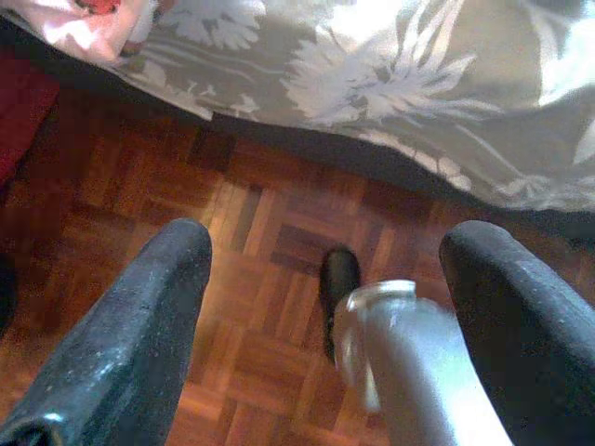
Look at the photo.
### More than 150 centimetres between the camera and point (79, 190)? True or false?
false

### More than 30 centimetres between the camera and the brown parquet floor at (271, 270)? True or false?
true

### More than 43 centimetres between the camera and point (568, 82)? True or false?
false

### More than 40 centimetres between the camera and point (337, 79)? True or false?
false

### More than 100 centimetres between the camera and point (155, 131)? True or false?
false

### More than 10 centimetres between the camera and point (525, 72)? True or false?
true

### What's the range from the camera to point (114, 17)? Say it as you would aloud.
twenty-three centimetres

